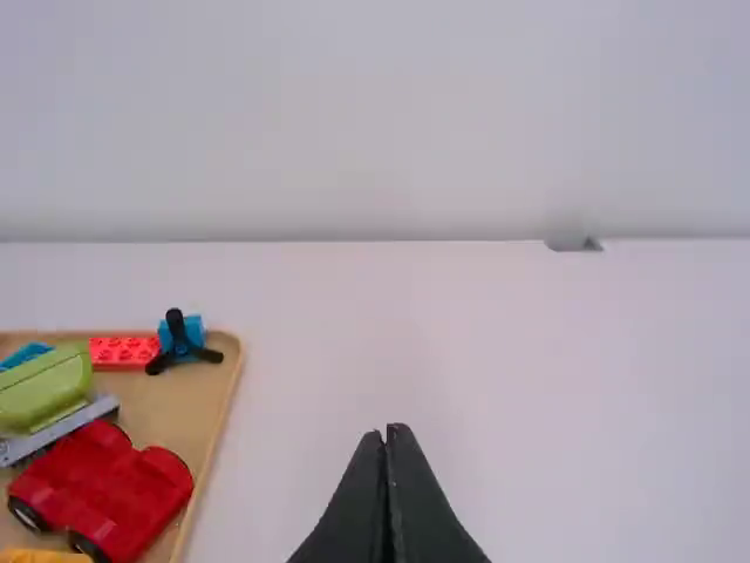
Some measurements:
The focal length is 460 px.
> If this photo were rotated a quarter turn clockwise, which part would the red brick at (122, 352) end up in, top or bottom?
top
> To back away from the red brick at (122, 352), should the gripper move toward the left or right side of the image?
right
